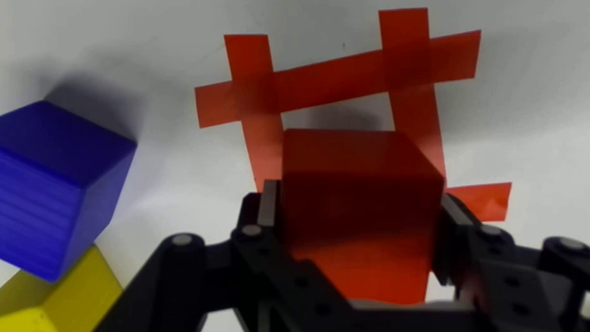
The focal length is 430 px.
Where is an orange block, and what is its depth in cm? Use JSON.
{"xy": [362, 182], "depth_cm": 13.6}
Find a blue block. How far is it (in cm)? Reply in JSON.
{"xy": [43, 163], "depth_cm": 16.1}
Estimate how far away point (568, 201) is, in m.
0.19
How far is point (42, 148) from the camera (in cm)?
16.9
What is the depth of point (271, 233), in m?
0.12
